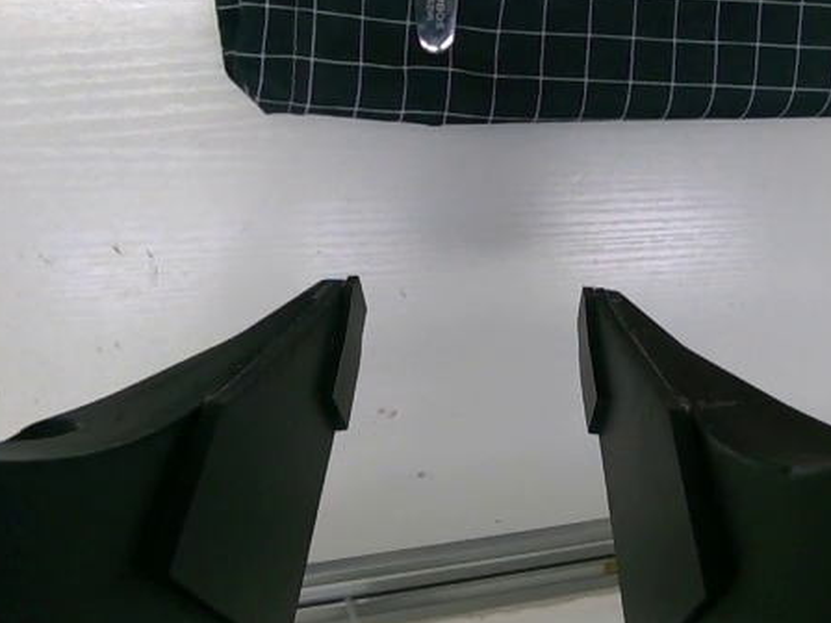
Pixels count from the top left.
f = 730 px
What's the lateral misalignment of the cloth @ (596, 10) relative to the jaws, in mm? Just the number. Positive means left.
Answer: -42
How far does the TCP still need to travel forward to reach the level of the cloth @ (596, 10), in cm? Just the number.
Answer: 14.9
